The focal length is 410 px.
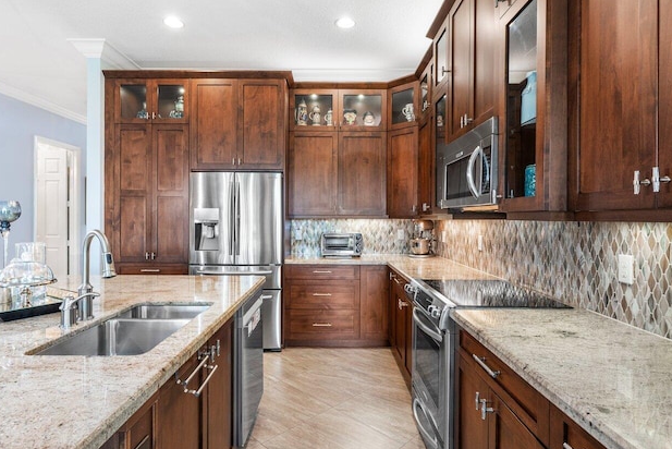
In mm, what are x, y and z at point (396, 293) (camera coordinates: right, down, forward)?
(525, 595, 3572)

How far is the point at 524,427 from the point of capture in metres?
1.24

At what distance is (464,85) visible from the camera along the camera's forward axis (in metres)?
2.40

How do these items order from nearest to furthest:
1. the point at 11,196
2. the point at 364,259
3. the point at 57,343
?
the point at 57,343 < the point at 364,259 < the point at 11,196

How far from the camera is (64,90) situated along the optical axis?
514 cm

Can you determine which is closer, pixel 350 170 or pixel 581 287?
pixel 581 287

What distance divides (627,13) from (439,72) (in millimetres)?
1930

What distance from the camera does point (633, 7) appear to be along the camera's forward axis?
1155 millimetres

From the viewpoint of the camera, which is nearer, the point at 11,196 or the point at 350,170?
the point at 350,170

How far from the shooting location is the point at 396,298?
359 cm

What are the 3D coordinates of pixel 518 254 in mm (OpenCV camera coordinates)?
(1122, 183, 2541)

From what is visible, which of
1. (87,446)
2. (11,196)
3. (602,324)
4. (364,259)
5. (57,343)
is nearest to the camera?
(87,446)

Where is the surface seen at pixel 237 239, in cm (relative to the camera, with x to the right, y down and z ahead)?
(-93, 14, 392)

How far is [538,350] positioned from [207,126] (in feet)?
11.5

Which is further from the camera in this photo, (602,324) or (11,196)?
(11,196)

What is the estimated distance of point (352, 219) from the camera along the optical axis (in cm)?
462

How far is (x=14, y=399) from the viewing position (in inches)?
35.7

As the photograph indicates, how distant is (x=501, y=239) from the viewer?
110 inches

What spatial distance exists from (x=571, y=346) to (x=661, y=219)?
479mm

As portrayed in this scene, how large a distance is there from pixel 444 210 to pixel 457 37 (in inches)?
46.2

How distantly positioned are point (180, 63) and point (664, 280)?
441cm

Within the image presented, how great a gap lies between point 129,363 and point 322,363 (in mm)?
2728

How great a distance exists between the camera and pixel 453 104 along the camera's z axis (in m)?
2.62
